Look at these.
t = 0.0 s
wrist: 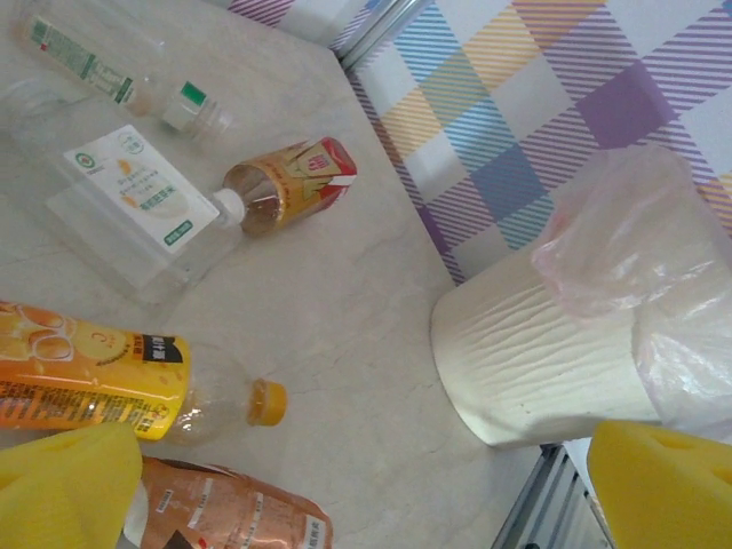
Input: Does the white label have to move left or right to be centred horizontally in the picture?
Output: right
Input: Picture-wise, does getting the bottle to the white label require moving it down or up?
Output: up
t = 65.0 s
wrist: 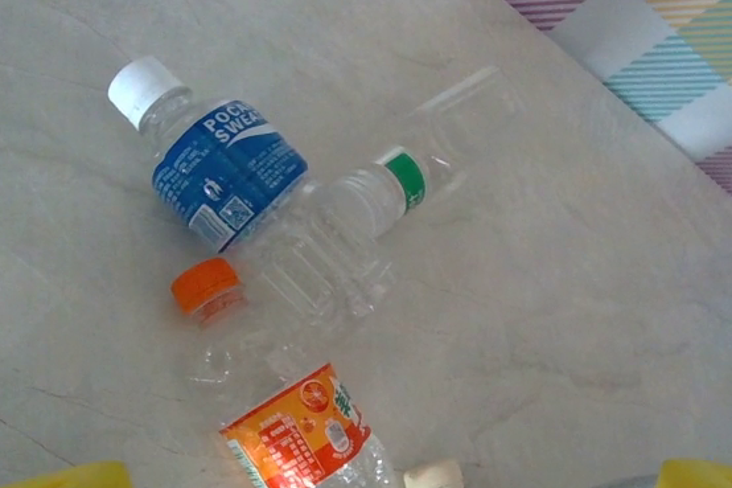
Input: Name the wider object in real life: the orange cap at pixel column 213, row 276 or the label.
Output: the label
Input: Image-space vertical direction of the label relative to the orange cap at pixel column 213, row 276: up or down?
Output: up
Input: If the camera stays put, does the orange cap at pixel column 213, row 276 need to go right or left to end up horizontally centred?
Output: right
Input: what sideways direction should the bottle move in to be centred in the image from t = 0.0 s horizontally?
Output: right
